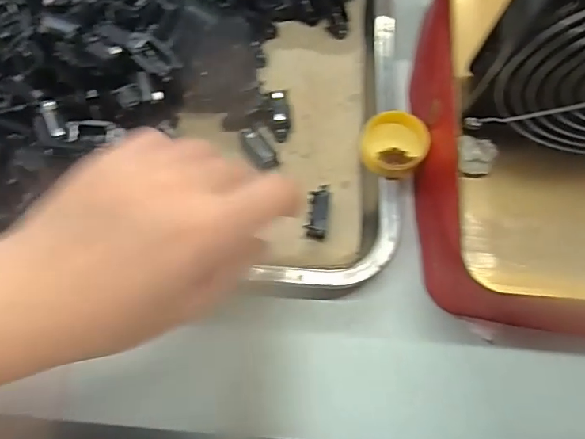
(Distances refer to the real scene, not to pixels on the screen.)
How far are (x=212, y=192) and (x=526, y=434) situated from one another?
23.9 cm

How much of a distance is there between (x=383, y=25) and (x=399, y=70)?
1.34 inches

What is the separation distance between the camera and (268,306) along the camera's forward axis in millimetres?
309

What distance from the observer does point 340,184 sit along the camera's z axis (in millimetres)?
314

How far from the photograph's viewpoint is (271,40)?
0.348 metres

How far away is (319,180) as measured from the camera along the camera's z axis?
1.030ft

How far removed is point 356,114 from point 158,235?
0.206 metres

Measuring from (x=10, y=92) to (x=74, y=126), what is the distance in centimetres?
5.0

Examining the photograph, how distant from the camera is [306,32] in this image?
1.159 ft

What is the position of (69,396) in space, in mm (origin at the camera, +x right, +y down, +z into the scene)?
(-132, 105, 267)

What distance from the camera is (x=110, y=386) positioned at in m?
0.280

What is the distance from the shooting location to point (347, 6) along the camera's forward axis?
35.9 cm

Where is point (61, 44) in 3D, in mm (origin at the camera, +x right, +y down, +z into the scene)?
(-147, -111, 287)

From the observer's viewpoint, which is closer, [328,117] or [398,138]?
[398,138]

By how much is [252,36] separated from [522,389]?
0.946 ft

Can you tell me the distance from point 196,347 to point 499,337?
0.621 feet

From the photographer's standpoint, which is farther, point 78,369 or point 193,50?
point 193,50

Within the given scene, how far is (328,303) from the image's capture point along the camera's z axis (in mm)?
311

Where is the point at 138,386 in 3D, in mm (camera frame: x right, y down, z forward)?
(-97, 105, 287)

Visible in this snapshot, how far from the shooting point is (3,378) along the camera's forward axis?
6.18 inches
